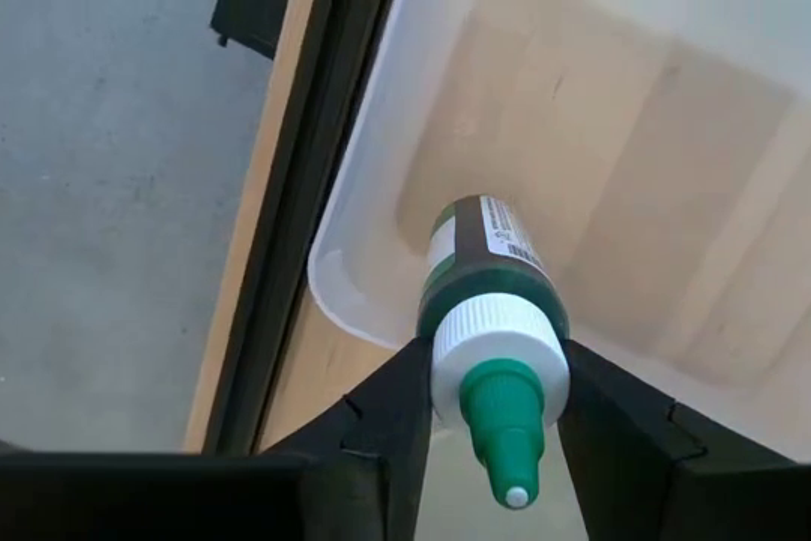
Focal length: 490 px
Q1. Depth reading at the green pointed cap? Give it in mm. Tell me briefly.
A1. Close to 78 millimeters.

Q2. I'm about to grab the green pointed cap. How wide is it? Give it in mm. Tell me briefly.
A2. I'd put it at 11 millimeters.

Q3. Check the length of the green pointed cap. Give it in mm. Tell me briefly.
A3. It comes to about 23 millimeters.

